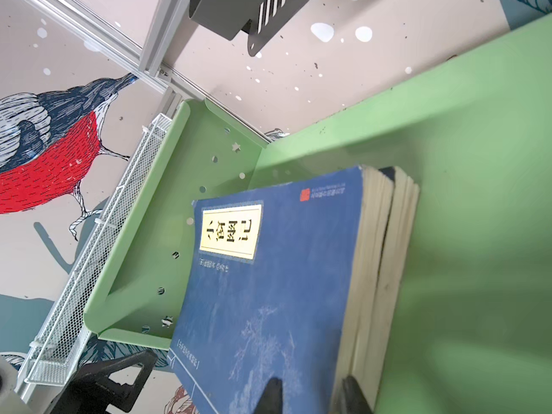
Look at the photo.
Would the cartoon book located at <279, 311> need a longer hook than the yellow label located at <231, 225> to pull it in to the camera?
Answer:
no
Suppose the cartoon book located at <279, 311> and the yellow label located at <231, 225> were aligned directly in front of the lens, one behind the other. Which would hide the other, the cartoon book located at <279, 311> or the yellow label located at <231, 225>?
Answer:
the cartoon book
Relative to the yellow label located at <231, 225>, which way, left or right in the camera view, is the gripper's sideways misalignment?
Answer:
right
If a loop walks image rows from top to bottom, which of the yellow label located at <231, 225> or the cartoon book located at <279, 311> does it hit first?
Answer:
the yellow label
